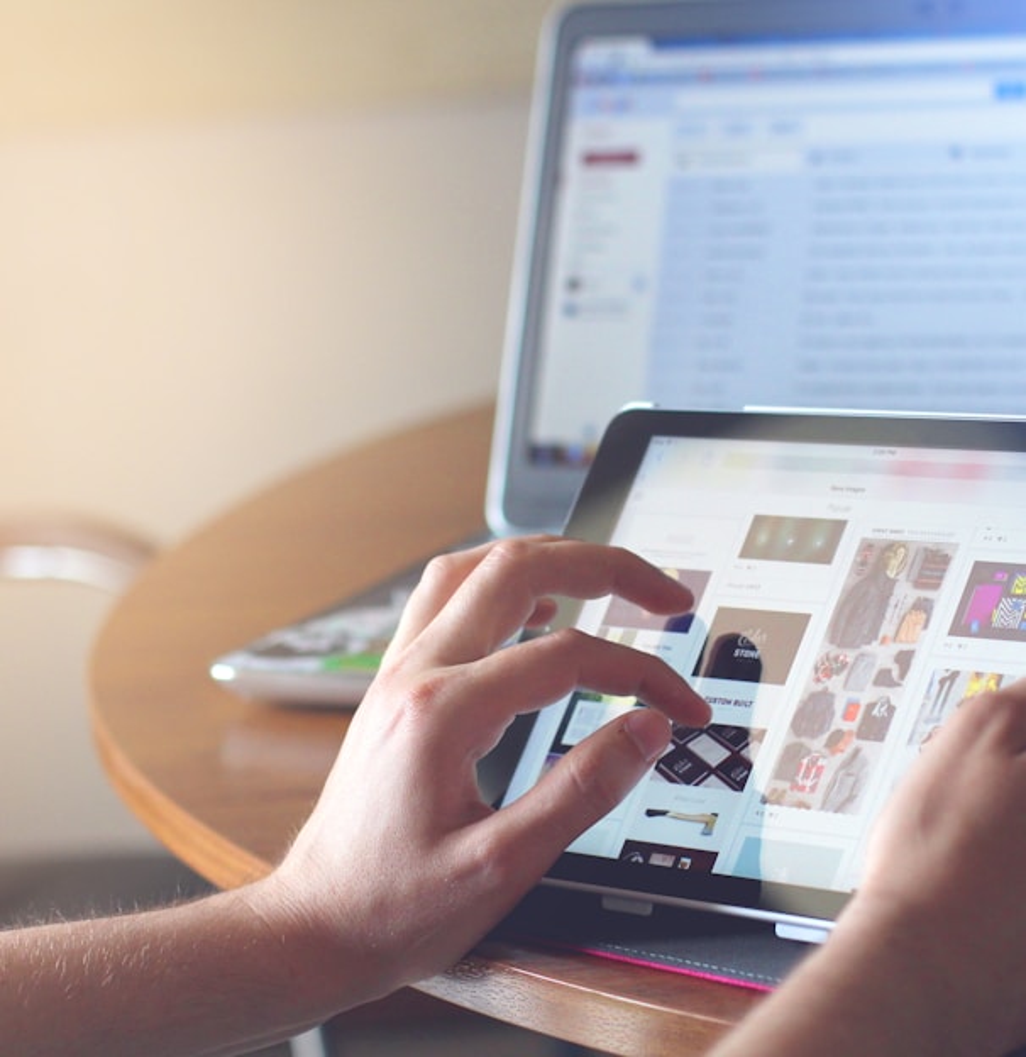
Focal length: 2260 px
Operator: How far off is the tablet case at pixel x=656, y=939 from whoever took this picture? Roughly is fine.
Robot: 0.82 m
